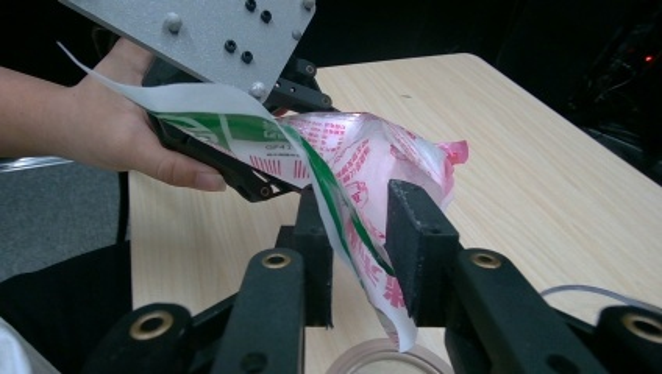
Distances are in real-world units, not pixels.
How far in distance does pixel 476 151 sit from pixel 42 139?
16.92 inches

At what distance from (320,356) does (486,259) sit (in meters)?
0.212

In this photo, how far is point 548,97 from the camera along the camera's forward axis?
54.91 inches

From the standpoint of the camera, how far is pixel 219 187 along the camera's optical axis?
19.2 centimetres

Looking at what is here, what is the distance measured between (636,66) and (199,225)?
6.558 feet

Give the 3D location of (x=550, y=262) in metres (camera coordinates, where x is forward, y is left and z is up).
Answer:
(0.326, -0.213, -0.074)

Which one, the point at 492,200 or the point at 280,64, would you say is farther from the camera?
the point at 492,200

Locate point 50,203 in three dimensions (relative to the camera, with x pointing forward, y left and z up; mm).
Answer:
(1037, 862, -53)

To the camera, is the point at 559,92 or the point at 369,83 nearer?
the point at 369,83

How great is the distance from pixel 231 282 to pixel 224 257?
2.6 centimetres

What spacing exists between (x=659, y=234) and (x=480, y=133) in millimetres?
220

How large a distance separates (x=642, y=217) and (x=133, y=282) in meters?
0.526

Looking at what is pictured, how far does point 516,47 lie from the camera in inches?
53.92

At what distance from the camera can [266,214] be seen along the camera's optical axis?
33.2cm

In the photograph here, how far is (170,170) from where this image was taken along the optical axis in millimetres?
183

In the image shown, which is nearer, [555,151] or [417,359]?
[417,359]

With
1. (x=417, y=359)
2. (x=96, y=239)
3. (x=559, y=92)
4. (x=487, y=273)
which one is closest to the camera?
(x=487, y=273)

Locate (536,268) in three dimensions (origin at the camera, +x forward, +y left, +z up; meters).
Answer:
(0.319, -0.195, -0.078)

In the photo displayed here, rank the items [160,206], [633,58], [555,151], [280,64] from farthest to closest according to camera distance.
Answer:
[633,58] → [555,151] → [160,206] → [280,64]

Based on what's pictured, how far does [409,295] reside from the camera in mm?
82

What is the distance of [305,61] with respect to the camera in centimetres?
21.3

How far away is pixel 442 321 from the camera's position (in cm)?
8.1

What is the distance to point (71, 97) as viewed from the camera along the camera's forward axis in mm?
193
